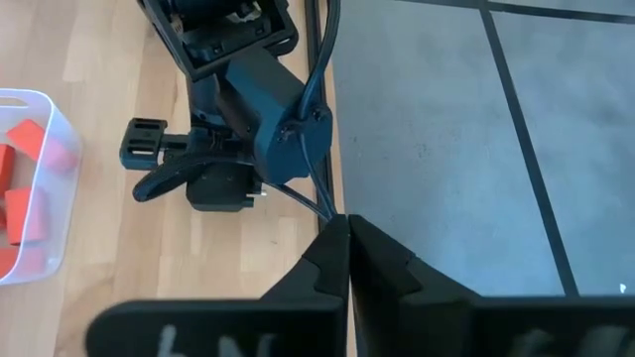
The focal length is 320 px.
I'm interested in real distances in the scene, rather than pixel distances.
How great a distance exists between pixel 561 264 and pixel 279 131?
5.634ft

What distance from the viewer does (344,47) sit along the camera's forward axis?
60.64 inches

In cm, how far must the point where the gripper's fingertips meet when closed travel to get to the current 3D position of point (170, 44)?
16.6

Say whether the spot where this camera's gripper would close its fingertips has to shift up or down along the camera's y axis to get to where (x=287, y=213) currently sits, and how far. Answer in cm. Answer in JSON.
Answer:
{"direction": "down", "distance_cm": 2.8}

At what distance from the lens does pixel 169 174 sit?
25.3 centimetres

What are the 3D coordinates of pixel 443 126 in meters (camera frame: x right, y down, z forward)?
(0.606, -0.248, 1.527)

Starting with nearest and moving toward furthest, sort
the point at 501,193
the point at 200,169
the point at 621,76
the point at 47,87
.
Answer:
the point at 200,169 → the point at 47,87 → the point at 501,193 → the point at 621,76

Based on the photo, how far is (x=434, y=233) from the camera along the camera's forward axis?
134.8 cm

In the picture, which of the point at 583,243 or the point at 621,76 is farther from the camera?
the point at 621,76

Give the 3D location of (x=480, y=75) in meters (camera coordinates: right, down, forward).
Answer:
(0.871, -0.543, 1.683)

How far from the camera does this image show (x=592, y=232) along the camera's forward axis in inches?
59.72

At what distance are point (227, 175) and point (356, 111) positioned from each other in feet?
4.04

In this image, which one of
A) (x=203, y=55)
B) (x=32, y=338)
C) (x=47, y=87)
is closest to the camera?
(x=203, y=55)

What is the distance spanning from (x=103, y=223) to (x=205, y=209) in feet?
0.61

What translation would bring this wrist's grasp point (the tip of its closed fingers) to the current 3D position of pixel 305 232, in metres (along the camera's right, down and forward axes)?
(-0.025, 0.053, 0.311)

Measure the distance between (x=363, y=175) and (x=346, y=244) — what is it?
50.60 inches

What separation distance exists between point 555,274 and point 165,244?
5.418 ft

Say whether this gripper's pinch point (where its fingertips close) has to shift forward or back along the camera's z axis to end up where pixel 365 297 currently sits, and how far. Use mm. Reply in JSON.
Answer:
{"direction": "back", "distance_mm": 29}

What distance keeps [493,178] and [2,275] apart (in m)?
1.65

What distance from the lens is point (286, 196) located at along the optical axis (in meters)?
0.43

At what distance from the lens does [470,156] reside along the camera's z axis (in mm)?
1512

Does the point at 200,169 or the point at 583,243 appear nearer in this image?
the point at 200,169

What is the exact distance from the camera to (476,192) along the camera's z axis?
145.8cm

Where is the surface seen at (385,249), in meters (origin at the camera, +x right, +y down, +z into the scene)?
(0.017, 0.017, 0.077)

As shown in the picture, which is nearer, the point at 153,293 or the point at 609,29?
the point at 153,293

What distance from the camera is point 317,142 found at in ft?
0.76

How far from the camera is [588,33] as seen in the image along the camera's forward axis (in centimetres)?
197.6
